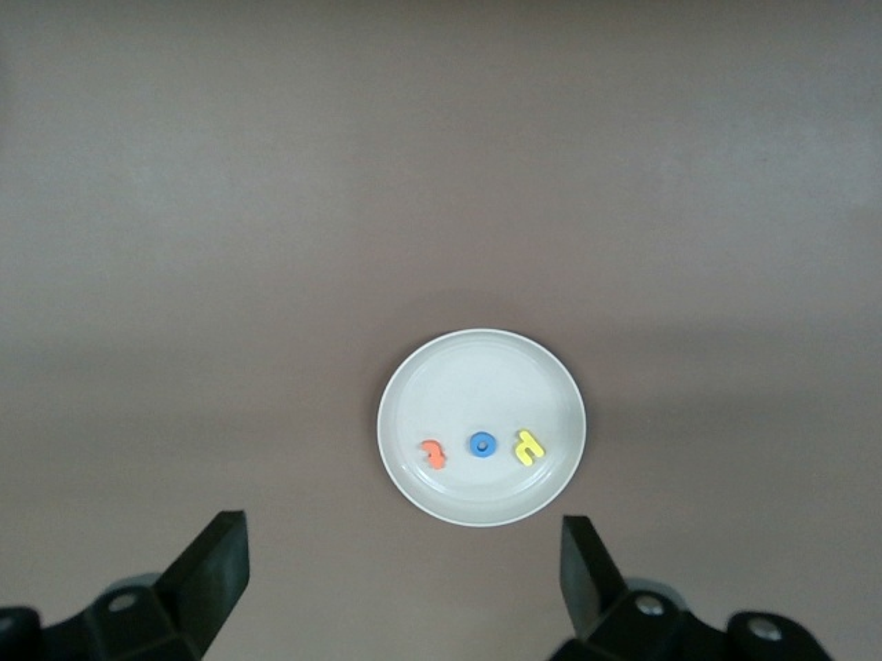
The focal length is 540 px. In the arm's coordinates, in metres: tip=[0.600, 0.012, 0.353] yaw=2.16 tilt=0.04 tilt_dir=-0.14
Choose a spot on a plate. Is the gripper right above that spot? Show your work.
Plate: pixel (483, 426)
Spot straight below the gripper: (439, 344)
Offset right in the image ≈ 0.042 m
Offset up in the image ≈ -0.087 m
Image right, in the arm's axes = (cos(yaw), sin(yaw)) = (cos(2.16), sin(2.16)) = (-0.556, 0.831)
Image up, in the arm's axes = (-sin(yaw), cos(yaw)) = (-0.831, -0.556)
Move = offset right × image right + offset up × image up = 0.042 × (-0.556, 0.831) + (-0.087) × (-0.831, -0.556) = (0.049, 0.083) m
Target = tip + move = (0.600, 0.012) + (0.049, 0.083) = (0.649, 0.095) m
Length of the move = √(0.049² + 0.083²) = 0.096 m
Lined up (within 0.02 m)? 0.096 ≥ 0.02, so no
